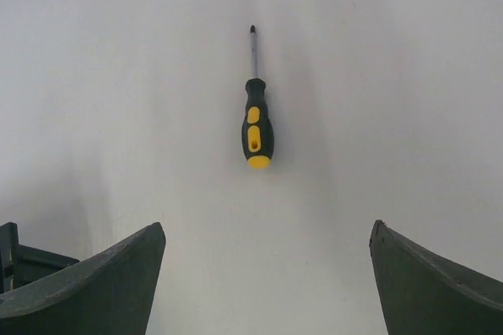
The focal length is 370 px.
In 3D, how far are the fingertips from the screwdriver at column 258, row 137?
13.7 cm.
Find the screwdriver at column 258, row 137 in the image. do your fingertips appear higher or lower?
Lower.
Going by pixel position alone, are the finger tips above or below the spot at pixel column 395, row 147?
Below.
